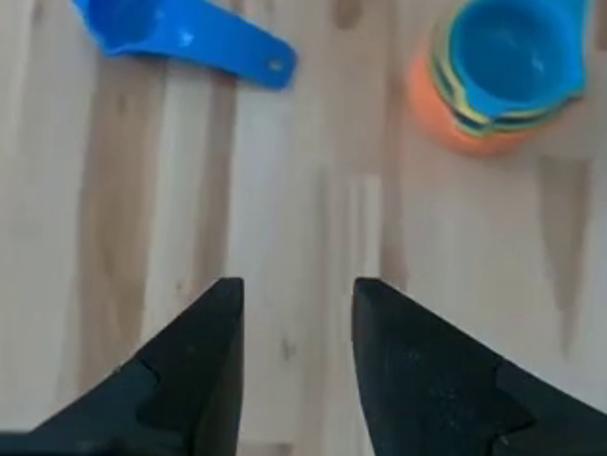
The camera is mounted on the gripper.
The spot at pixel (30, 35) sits 37cm from the camera.
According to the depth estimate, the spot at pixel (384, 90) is 39cm from the camera.
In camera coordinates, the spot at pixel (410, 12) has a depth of 40cm.
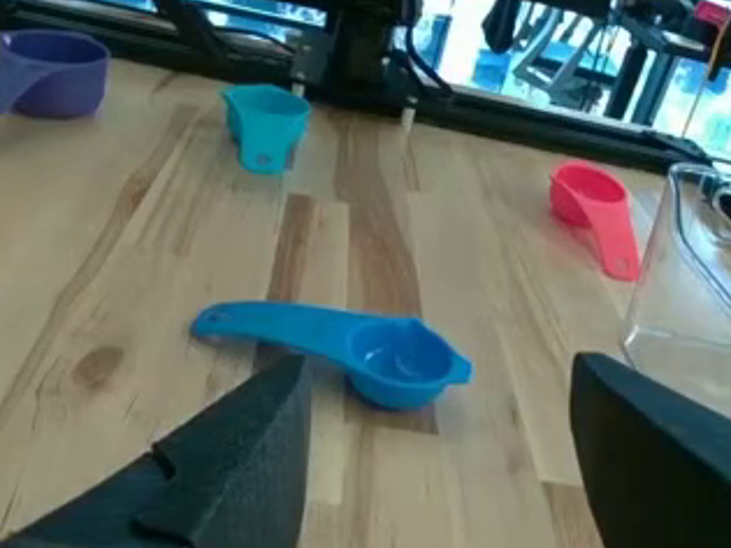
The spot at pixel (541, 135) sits 75cm from the camera.
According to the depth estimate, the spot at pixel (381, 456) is 32cm from the camera.
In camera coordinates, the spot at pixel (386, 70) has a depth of 73cm.
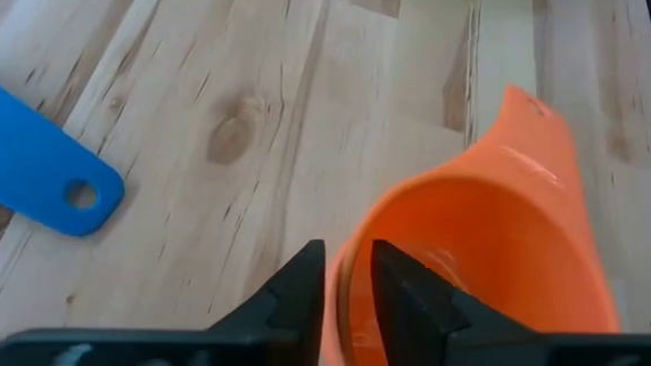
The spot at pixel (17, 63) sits 15cm from the camera.
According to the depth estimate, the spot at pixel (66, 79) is 16cm from the camera.
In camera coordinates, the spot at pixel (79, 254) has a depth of 13cm.
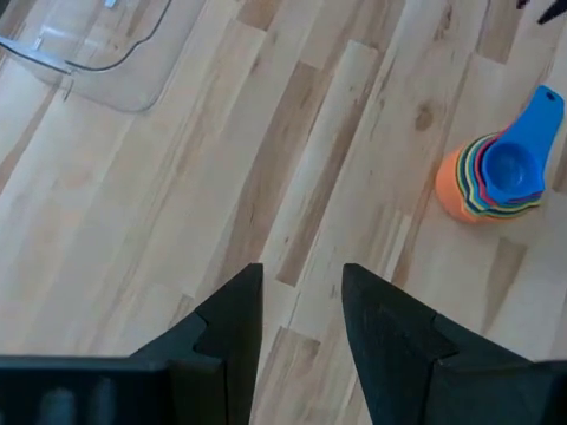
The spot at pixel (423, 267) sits 40cm from the camera.
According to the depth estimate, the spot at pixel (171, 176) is 39cm from the camera.
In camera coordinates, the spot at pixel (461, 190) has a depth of 36cm.
